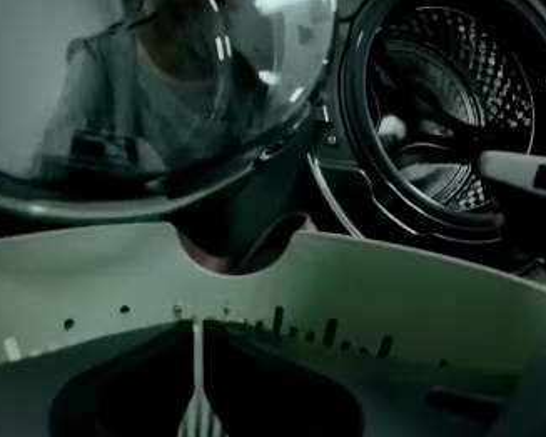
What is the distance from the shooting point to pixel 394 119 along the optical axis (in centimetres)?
72.7

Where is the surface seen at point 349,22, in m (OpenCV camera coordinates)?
(0.120, -0.261, 0.297)

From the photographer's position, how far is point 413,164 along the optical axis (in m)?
0.719

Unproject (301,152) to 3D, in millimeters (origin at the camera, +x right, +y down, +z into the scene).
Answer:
(35, -77, 296)

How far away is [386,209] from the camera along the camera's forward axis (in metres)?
0.354

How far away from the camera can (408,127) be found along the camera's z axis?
2.370 feet

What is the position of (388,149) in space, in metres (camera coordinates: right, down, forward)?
(0.350, -0.199, 0.746)

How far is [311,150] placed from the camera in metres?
0.346

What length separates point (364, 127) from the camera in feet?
1.096

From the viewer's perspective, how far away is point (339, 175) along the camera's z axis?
35.2 centimetres

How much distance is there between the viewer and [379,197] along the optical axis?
0.352 metres

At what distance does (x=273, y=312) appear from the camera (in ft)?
0.648
